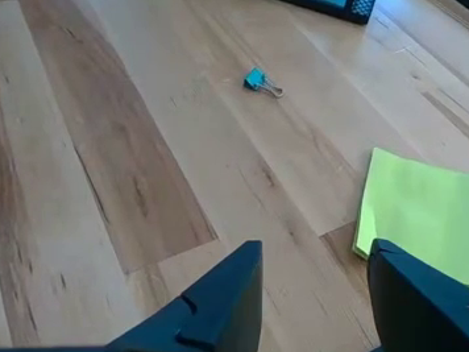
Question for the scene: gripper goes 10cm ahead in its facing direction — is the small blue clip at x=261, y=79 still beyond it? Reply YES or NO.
YES.

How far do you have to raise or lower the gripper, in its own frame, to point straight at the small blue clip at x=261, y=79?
In the end effector's frame, the vertical correction needed to align with the small blue clip at x=261, y=79 is 2.2cm up.

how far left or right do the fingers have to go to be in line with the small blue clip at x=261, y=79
In the left-right direction, the small blue clip at x=261, y=79 is displaced from the claw by 2.4cm to the left.

